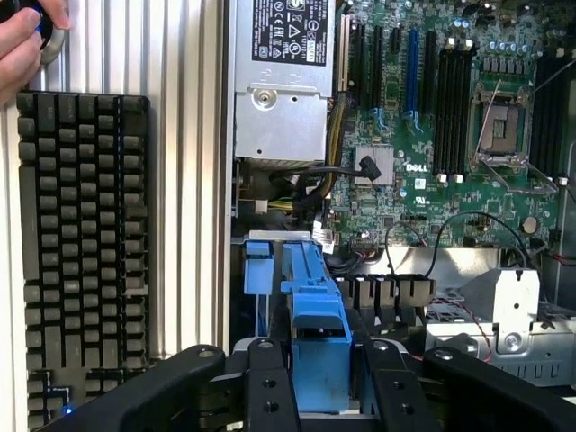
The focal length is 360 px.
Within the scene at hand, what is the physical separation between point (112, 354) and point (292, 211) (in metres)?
0.244

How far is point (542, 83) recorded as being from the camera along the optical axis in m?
0.417

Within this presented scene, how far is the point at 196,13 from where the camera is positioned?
38.5 centimetres

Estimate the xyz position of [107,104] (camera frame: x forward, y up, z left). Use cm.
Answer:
(34.8, 11.4, 17.8)

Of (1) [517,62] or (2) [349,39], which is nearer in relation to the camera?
(2) [349,39]

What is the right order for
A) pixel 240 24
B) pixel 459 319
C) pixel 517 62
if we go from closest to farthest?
pixel 240 24
pixel 459 319
pixel 517 62

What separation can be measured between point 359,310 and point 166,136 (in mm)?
277

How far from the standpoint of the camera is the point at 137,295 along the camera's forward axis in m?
0.379

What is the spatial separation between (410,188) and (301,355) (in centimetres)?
33.6

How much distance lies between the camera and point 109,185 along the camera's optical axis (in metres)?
0.354

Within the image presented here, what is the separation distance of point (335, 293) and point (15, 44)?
36.2 centimetres

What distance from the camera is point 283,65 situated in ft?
0.775

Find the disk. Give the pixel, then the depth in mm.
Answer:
(319, 324), 121 mm

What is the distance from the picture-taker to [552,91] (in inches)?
16.52

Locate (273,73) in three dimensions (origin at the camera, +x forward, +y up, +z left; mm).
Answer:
(236, 98, 10)

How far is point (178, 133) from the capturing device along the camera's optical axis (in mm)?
393

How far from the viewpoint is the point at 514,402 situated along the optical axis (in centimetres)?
8.1

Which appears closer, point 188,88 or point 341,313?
point 341,313
